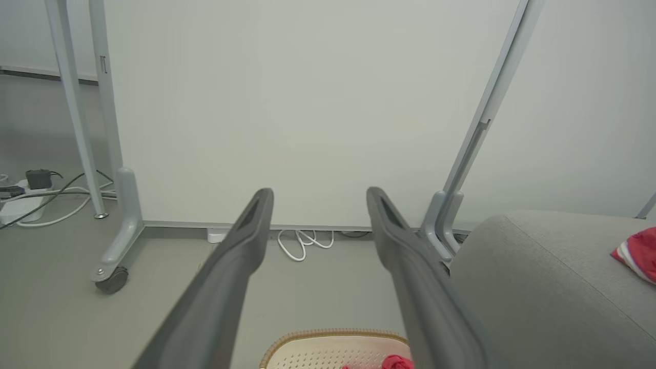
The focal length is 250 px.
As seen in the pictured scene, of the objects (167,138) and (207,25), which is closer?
(207,25)

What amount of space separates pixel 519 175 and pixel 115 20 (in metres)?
1.26

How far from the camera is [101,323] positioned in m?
0.52

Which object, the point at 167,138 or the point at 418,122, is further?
the point at 418,122

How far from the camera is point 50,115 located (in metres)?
1.15

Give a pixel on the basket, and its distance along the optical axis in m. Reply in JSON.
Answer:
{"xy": [328, 348], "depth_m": 0.452}

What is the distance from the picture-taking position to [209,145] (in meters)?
0.65

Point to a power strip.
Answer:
(20, 204)

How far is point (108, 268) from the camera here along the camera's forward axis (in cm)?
57.1

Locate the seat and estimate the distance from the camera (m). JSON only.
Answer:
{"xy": [538, 277], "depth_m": 0.454}

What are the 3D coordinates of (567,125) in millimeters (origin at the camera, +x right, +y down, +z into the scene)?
(817, -178, 824)

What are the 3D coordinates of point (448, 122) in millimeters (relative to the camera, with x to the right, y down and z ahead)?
(363, -168, 755)

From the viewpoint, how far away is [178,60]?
1.811 feet

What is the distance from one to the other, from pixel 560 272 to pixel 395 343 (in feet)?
1.06

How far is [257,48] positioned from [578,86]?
0.98m

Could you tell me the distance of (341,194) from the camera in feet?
2.63

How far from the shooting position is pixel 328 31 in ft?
1.91

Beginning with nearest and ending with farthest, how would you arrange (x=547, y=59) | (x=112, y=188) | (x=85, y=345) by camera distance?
(x=85, y=345) → (x=547, y=59) → (x=112, y=188)

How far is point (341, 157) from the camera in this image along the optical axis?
2.436 ft

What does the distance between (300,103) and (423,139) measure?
39.0cm
